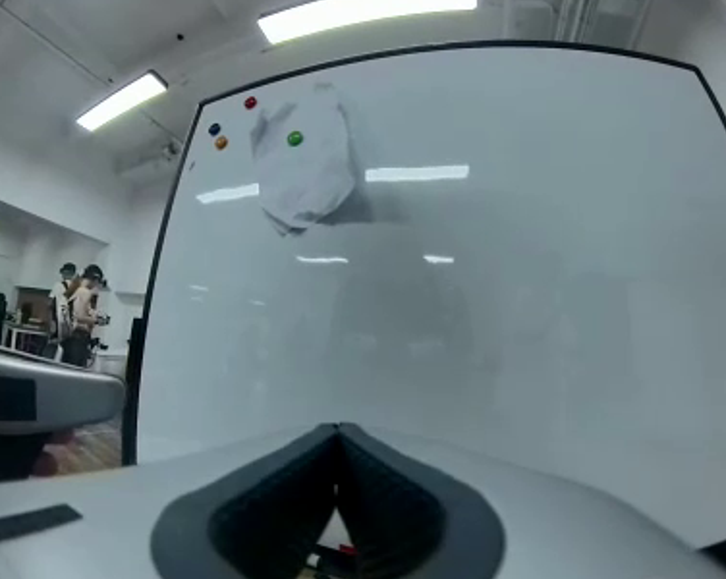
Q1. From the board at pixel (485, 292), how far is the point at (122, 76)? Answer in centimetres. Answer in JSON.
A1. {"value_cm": 361.1}

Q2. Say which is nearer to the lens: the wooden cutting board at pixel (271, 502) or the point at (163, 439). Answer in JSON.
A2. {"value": null}

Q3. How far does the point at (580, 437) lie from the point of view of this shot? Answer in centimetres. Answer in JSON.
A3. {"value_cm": 31.3}

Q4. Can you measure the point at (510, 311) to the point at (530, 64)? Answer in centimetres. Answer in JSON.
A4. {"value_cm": 46.5}

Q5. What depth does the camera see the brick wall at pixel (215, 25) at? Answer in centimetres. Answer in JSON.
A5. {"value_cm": null}

